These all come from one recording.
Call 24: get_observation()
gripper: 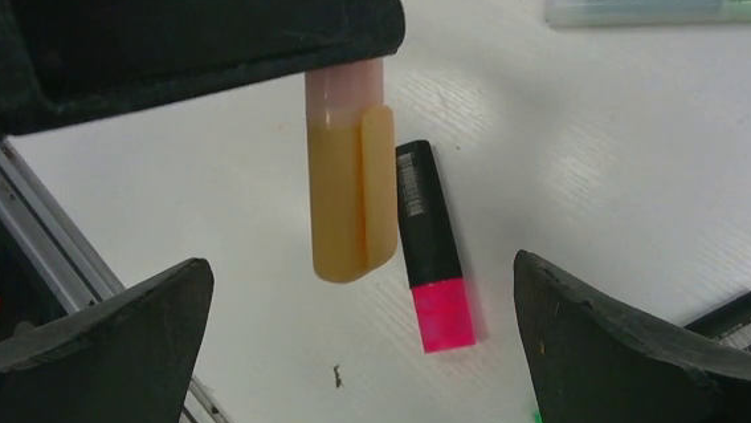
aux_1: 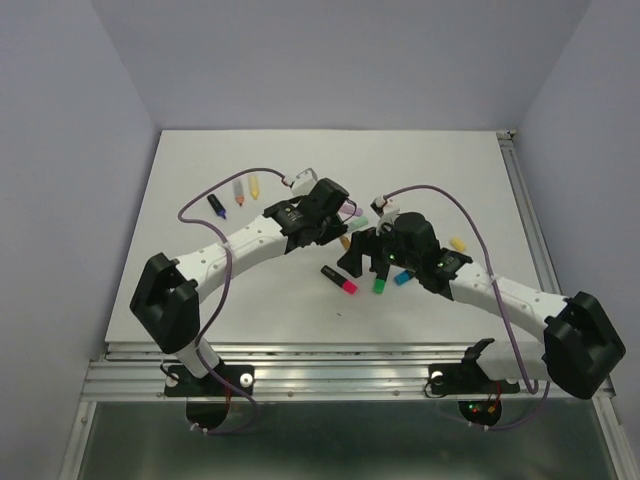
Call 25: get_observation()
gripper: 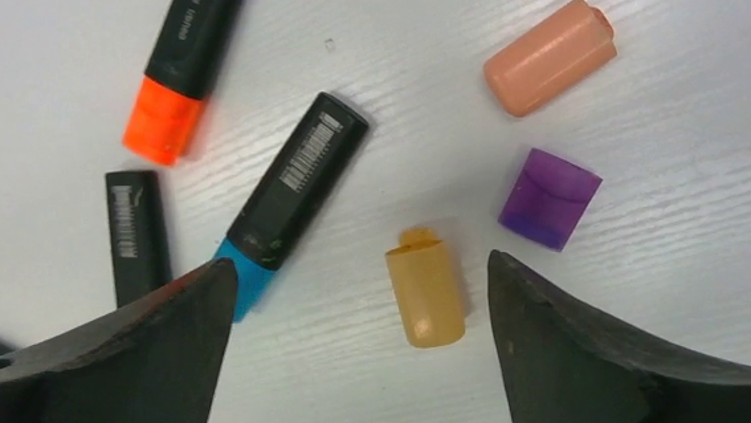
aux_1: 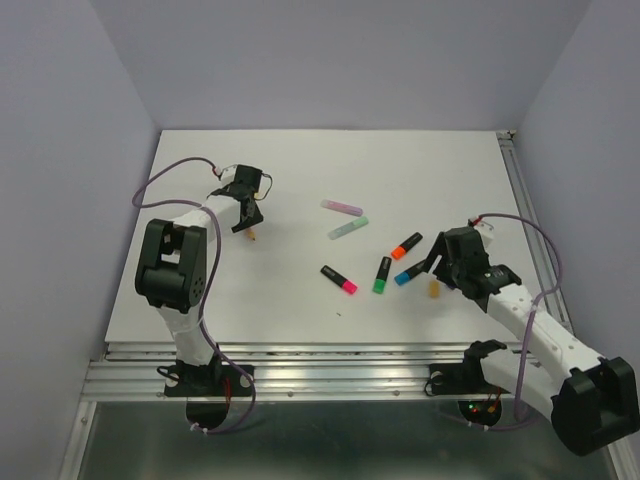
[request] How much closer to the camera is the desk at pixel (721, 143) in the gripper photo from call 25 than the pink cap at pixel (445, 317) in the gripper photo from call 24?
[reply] 65 mm.
